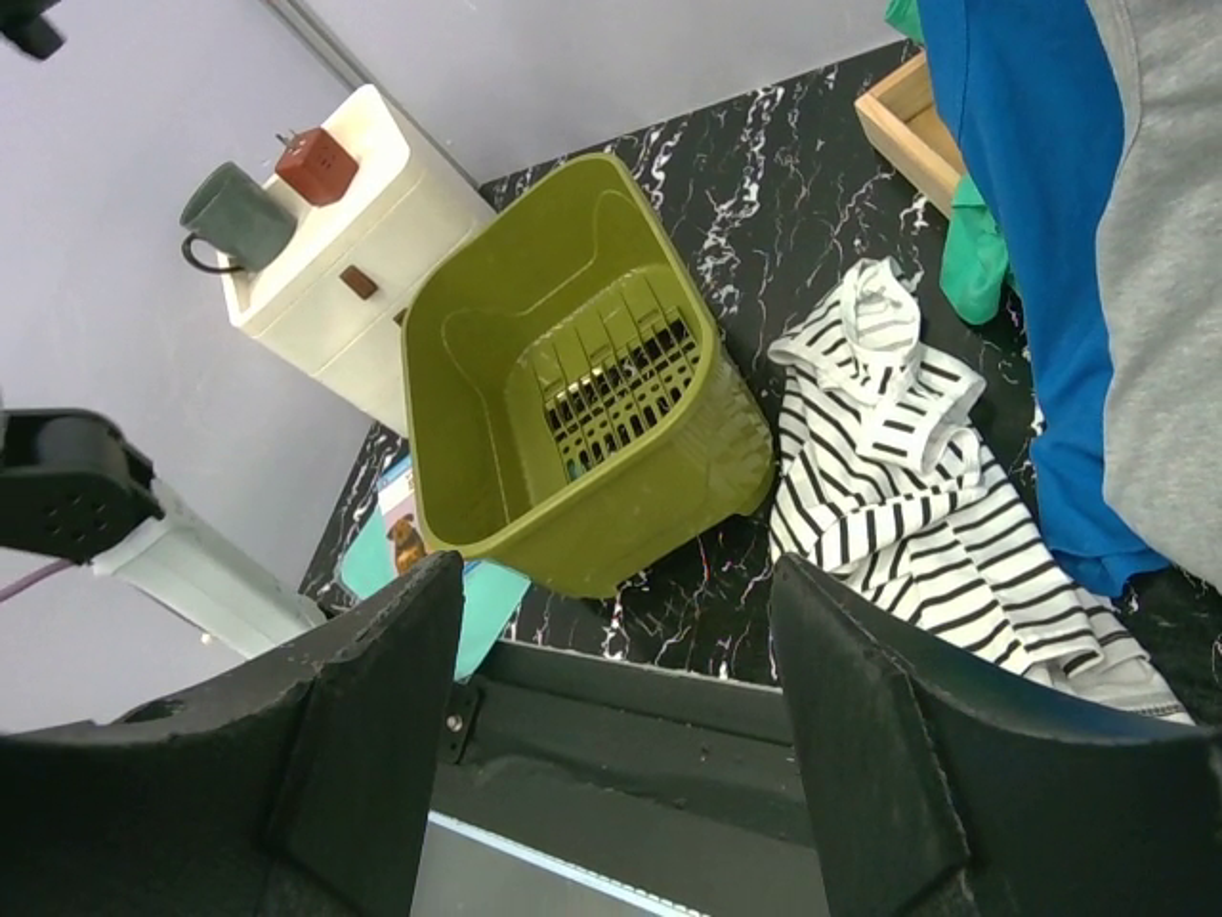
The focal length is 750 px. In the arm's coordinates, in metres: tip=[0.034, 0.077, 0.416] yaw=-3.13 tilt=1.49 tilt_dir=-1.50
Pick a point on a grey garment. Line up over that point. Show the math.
Grey garment: at (1159, 230)
Going straight down, the gripper lands at: (1001, 828)
Error right in the image ≈ 0.165 m
Error up in the image ≈ 0.216 m
Image right, in the arm's axes = (cos(yaw), sin(yaw)) = (cos(-3.13), sin(-3.13)) = (-1.000, -0.012)
Image up, in the arm's axes = (-sin(yaw), cos(yaw)) = (0.012, -1.000)
Move = error right · image right + error up · image up = 0.165 · (-1.000, -0.012) + 0.216 · (0.012, -1.000) = (-0.162, -0.218) m
New position = tip + move = (0.034, 0.077) + (-0.162, -0.218) = (-0.128, -0.141) m
Length of the move = √((-0.162)² + (-0.218)²) = 0.272 m
Lined up before the move (within 0.02 m)? 0.272 ≥ 0.02, so no
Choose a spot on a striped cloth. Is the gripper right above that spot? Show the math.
Striped cloth: at (898, 501)
Going straight down, the gripper lands at: (1001, 828)
Error right in the image ≈ -0.004 m
Error up in the image ≈ 0.200 m
Image right, in the arm's axes = (cos(yaw), sin(yaw)) = (cos(-3.13), sin(-3.13)) = (-1.000, -0.012)
Image up, in the arm's axes = (-sin(yaw), cos(yaw)) = (0.012, -1.000)
Move = error right · image right + error up · image up = -0.004 · (-1.000, -0.012) + 0.200 · (0.012, -1.000) = (0.006, -0.200) m
New position = tip + move = (0.034, 0.077) + (0.006, -0.200) = (0.040, -0.123) m
Length of the move = √(0.006² + (-0.200)²) = 0.200 m
Lined up (within 0.02 m)? 0.200 ≥ 0.02, so no
